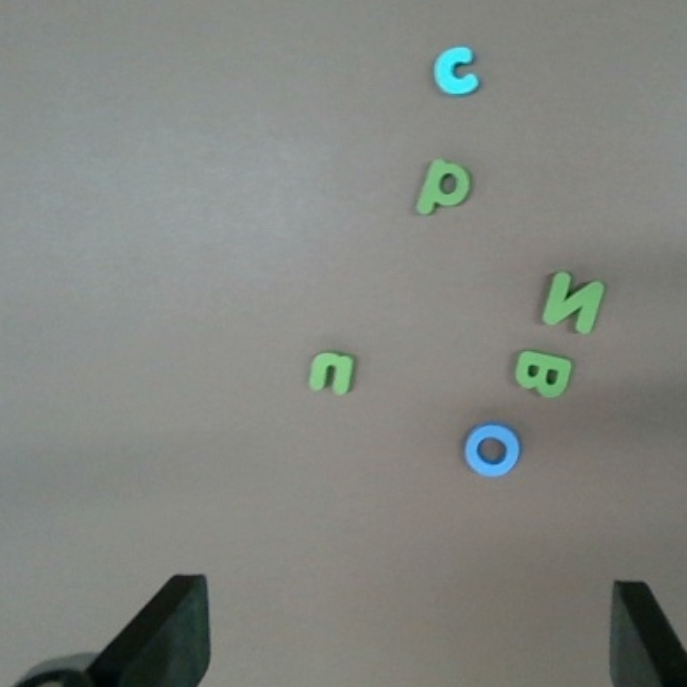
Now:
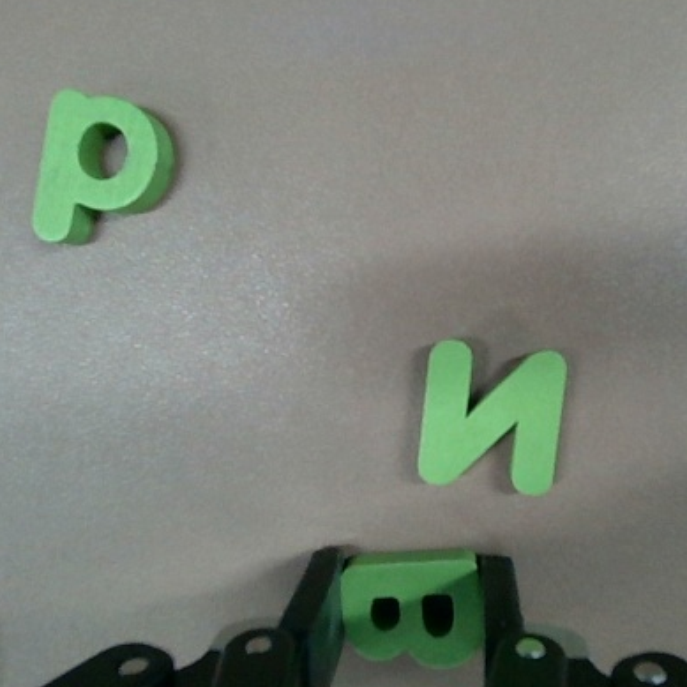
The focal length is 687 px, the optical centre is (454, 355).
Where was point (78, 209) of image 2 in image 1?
[434, 203]
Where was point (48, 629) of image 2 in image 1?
[390, 359]
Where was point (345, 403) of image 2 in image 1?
[518, 289]
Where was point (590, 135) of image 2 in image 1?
[627, 202]
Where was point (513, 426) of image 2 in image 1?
[580, 307]
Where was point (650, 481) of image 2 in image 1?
[626, 336]
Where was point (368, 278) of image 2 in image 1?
[534, 243]
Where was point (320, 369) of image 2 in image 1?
[511, 275]
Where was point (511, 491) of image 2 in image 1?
[576, 332]
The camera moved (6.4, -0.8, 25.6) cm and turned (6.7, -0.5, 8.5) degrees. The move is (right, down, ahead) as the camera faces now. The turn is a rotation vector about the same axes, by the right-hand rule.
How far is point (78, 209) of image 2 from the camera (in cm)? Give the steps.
In image 1: (434, 203)
Lens distortion: small
Corrected for the turn = (434, 203) rotated by (-6.7, 0.5, -8.5) degrees = (424, 289)
Shift in x = 424 − 78 = 346 px
Pixels from centre = 424 − 454 = -30 px
Depth = (focal length × move right − pixels from centre × move ahead) / shift = (687 × 6.4 − (-30) × 25.6) / 346 = (4396.8 − (-768)) / 346 = 5164.8 / 346 = 14.9 cm
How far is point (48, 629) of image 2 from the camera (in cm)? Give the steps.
In image 1: (390, 359)
Lens distortion: small
Corrected for the turn = (390, 359) rotated by (-6.7, 0.5, -8.5) degrees = (403, 449)
Shift in x = 403 − 48 = 355 px
Pixels from centre = 403 − 454 = -51 px
Depth = (focal length × move right − pixels from centre × move ahead) / shift = (687 × 6.4 − (-51) × 25.6) / 355 = (4396.8 − (-1305.6)) / 355 = 5702.4 / 355 = 16.1 cm
